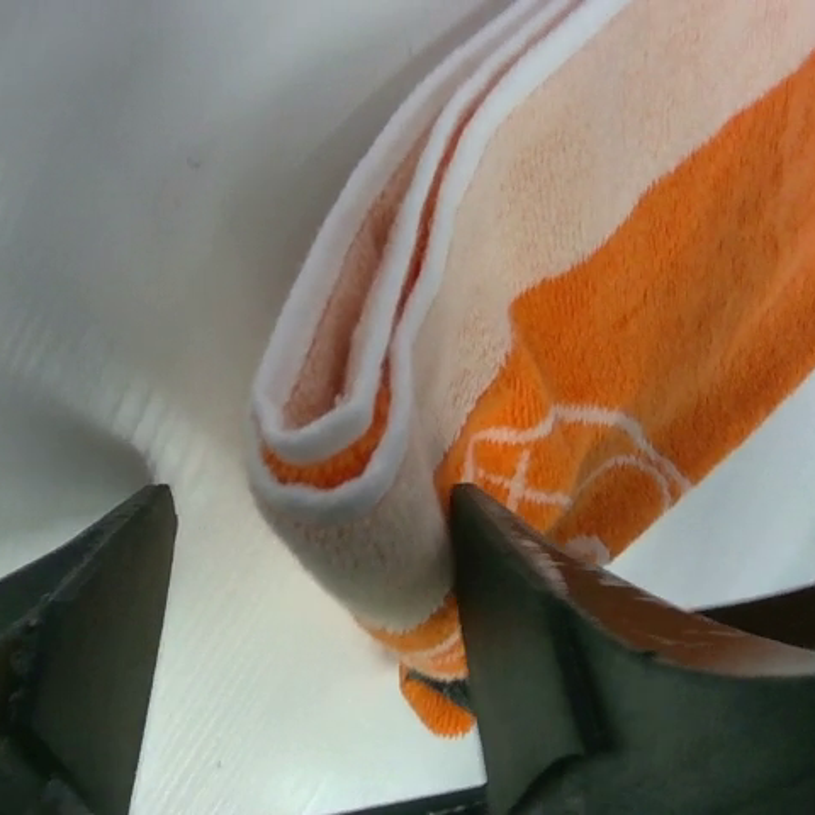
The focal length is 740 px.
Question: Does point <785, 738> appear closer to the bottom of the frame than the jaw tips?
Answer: Yes.

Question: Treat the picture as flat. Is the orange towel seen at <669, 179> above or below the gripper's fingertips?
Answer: The orange towel seen at <669, 179> appears above the gripper's fingertips in the picture.

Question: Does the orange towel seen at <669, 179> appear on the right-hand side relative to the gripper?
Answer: Yes.

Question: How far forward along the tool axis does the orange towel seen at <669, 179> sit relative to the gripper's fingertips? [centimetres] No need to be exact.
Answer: Something like 6 cm.

